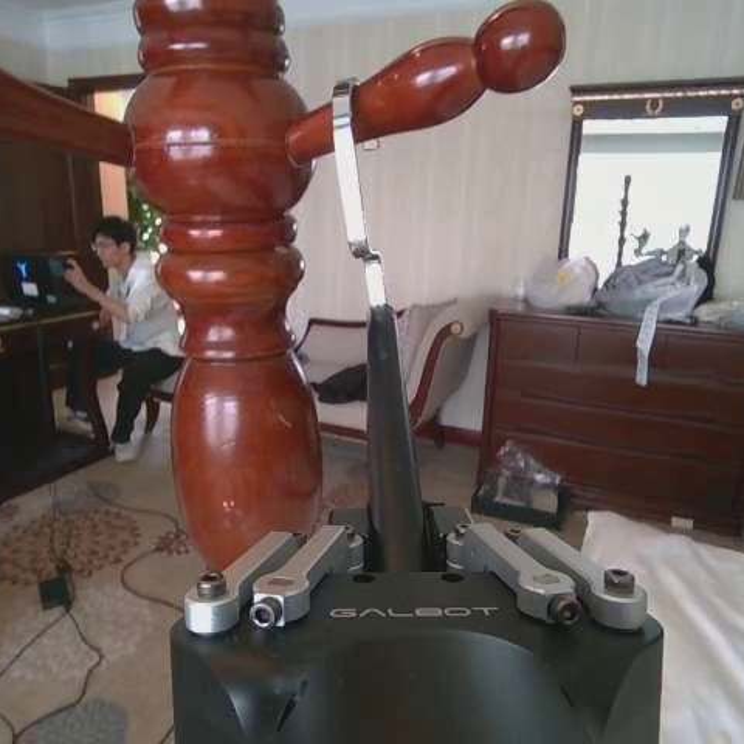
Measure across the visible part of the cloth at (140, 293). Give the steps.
Actual span ≈ 47.9 cm
Edges: (133, 262), (153, 348)
Span in pixels = √((153 − 133)² + (348 − 262)²) = 88 px
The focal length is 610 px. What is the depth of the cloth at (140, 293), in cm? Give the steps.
Depth = focal length × actual span / span in pixels = 610 × 47.9 / 88 = 332.0 cm
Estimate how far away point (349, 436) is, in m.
3.022
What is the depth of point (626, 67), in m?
2.811
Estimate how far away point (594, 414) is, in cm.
277.3
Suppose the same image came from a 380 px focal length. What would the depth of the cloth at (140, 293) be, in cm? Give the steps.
Depth = focal length × actual span / span in pixels = 380 × 47.9 / 88 = 206.8 cm
